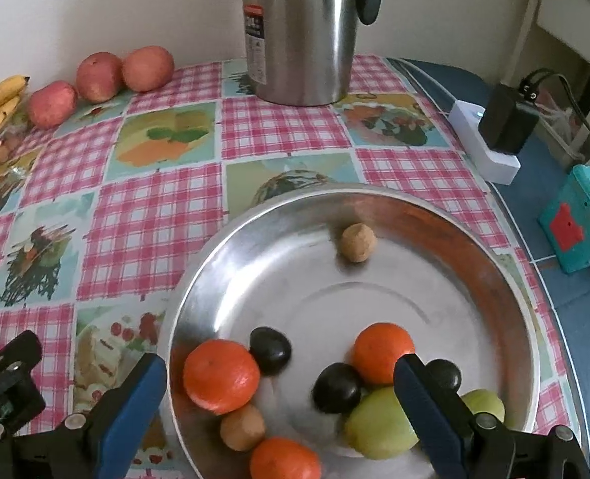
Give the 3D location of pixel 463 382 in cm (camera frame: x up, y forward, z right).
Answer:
(-9.1, 16.9, 11.4)

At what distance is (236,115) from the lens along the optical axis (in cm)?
31.8

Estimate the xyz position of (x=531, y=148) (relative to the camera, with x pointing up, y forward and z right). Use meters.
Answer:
(0.142, 0.339, 0.341)

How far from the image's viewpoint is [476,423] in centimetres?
6.2

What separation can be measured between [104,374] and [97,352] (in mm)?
17

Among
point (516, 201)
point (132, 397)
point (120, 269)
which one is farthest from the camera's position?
point (516, 201)

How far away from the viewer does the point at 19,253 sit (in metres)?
0.216

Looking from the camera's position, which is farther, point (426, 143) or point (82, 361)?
point (426, 143)

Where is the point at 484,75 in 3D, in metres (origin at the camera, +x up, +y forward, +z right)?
(0.336, 0.472, 0.377)

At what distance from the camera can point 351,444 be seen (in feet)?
0.441

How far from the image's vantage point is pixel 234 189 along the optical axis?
0.257m

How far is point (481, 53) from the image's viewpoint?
43.3 centimetres

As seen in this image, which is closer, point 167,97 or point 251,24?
point 251,24

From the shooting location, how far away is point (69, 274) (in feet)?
0.674

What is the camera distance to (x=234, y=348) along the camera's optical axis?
14.8 centimetres

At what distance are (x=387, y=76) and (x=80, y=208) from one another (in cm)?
42.3

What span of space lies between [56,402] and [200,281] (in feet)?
0.473

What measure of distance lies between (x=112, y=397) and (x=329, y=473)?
0.133 meters

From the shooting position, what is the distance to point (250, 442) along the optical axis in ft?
0.443

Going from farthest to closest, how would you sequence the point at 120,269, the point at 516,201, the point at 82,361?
the point at 516,201
the point at 120,269
the point at 82,361

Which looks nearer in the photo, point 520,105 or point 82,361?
point 82,361

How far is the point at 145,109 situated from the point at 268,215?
261mm

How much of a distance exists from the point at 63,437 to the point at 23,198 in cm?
34.3
